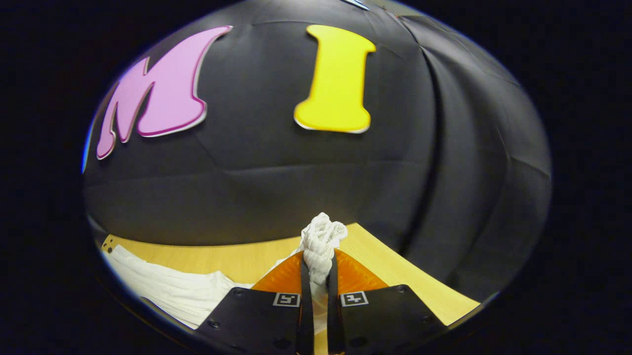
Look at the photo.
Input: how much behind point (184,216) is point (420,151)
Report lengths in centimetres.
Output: 19.1 cm
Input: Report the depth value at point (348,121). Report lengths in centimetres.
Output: 28.7 cm
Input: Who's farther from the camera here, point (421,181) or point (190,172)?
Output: point (421,181)
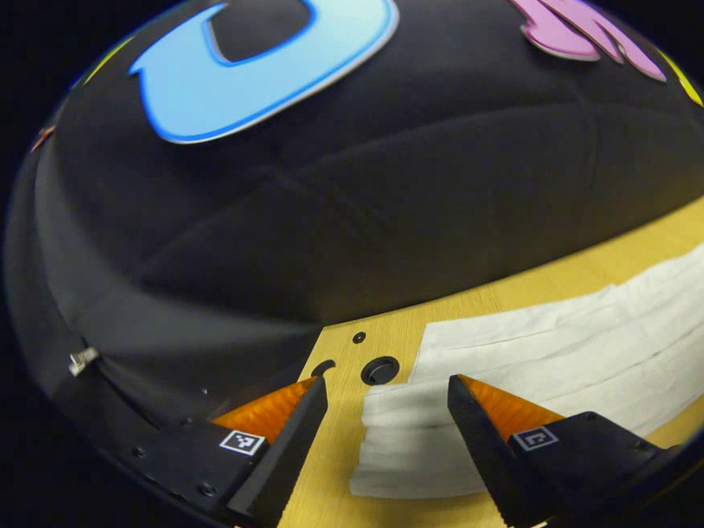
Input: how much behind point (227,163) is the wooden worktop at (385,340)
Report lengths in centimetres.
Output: 12.6 cm
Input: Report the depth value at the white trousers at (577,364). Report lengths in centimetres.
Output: 14.8 cm
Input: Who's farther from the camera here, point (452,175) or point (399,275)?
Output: point (399,275)
